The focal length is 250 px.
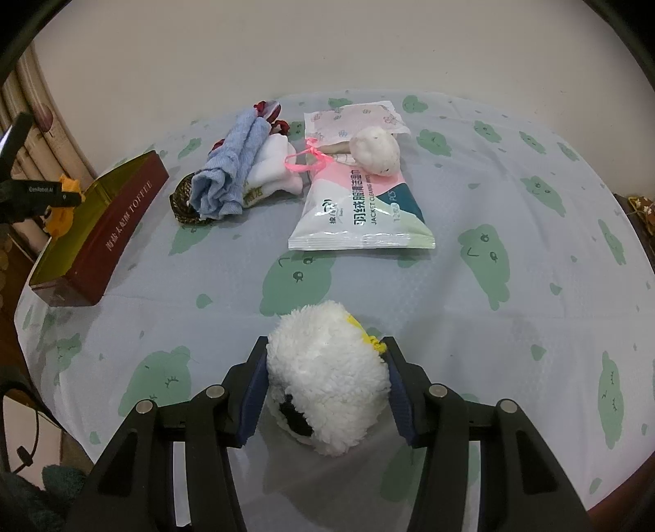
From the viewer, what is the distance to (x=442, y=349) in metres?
0.127

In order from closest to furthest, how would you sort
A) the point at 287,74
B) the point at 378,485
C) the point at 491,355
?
the point at 378,485, the point at 491,355, the point at 287,74

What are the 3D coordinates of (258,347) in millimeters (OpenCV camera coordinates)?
(-30, 31, 106)

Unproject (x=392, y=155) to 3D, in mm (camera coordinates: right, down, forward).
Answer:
(47, -88, 162)

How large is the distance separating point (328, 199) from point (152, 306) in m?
0.162

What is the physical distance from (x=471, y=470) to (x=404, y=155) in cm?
28.1

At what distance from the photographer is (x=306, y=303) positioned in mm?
154

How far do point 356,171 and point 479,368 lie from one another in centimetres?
16.6

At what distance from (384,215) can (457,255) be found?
6.0cm

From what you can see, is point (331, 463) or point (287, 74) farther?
point (287, 74)

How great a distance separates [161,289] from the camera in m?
0.178

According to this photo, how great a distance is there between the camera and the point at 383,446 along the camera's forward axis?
100 mm

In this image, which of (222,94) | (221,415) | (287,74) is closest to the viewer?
(221,415)

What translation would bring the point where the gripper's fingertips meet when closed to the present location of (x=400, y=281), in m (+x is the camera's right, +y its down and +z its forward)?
(0.046, -0.034, 0.026)

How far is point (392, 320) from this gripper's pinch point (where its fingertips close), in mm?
41

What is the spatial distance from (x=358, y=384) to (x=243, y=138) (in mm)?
209

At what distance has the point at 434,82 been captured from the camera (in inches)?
13.40

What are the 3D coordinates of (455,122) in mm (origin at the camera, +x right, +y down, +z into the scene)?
(196, -237, 293)

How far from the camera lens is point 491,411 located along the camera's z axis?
0.065 meters

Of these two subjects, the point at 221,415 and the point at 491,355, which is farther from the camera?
the point at 491,355

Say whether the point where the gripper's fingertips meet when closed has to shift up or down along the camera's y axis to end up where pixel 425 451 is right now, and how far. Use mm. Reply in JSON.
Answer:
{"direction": "down", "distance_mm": 48}

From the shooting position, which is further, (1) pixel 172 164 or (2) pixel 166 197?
(1) pixel 172 164

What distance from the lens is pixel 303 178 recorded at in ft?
0.742

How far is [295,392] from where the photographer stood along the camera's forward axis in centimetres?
9.1

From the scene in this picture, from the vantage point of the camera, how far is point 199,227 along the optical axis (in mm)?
217

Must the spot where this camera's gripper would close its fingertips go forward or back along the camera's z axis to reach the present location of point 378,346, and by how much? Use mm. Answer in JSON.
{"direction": "back", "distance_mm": 24}

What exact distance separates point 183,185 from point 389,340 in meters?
0.247
